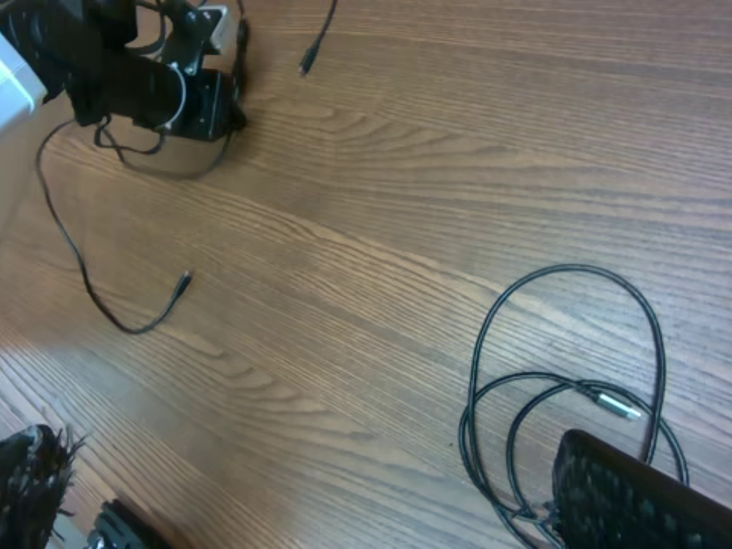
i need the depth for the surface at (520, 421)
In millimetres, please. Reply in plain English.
The surface at (520, 421) sits about 404 mm away.
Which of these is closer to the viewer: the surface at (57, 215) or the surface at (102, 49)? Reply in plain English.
The surface at (102, 49).
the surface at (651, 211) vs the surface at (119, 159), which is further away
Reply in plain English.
My answer is the surface at (119, 159).
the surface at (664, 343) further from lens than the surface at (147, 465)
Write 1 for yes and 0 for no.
0
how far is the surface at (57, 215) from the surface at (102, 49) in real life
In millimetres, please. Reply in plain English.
About 395 mm apart.
